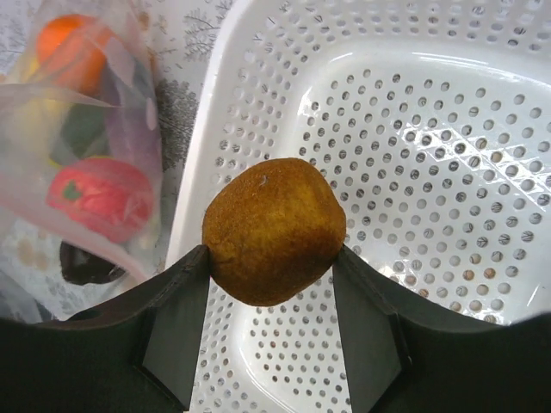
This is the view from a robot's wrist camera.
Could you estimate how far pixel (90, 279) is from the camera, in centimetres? 28.0 cm
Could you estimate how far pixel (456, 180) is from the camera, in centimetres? 22.1 cm
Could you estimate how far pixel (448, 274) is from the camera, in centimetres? 22.9 cm
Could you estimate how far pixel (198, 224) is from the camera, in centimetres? 23.2 cm
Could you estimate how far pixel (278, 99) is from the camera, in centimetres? 25.0 cm
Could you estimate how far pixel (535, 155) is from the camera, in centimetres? 20.1 cm
